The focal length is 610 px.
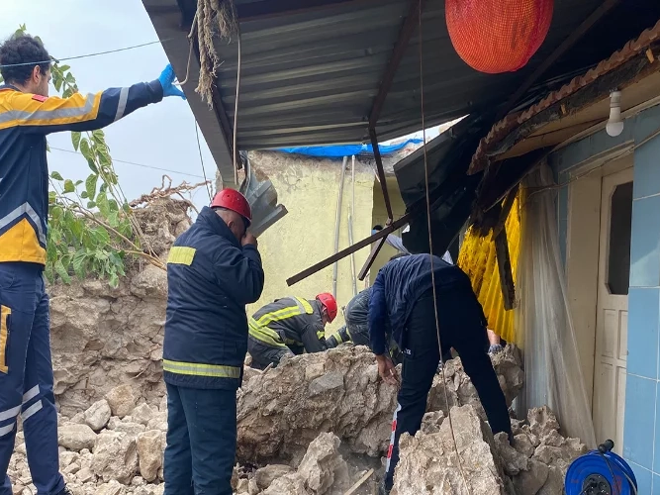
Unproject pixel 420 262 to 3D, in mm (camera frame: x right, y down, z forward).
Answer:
(577, 98, 3895)

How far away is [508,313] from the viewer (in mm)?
4793

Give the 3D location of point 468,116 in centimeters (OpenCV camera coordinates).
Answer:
(91, -86, 401)

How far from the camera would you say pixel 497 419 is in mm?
3671

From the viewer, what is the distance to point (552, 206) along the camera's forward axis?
415 cm

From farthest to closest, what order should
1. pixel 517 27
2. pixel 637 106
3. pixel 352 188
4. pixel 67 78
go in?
pixel 352 188
pixel 67 78
pixel 637 106
pixel 517 27

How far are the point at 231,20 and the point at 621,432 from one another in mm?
3160

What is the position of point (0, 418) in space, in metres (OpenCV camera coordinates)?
(-1.47, 0.76, 2.70)

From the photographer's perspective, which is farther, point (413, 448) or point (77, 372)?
point (77, 372)

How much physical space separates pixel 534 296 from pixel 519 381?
0.69 metres

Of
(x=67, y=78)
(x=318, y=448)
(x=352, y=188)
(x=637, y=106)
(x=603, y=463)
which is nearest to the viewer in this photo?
(x=603, y=463)

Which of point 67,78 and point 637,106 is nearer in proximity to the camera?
point 637,106

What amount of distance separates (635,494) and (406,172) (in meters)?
2.81

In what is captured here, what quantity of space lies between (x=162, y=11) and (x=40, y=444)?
82.2 inches

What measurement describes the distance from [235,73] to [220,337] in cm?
134

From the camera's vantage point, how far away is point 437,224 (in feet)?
15.5

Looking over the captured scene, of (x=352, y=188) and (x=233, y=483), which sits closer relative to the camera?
(x=233, y=483)

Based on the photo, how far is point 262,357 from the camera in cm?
578

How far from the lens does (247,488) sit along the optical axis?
3.79m

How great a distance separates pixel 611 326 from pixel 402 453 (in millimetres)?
1753

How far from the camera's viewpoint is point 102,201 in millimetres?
5198

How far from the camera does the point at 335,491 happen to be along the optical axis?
11.5 ft

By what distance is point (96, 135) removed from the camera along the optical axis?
5.06 meters
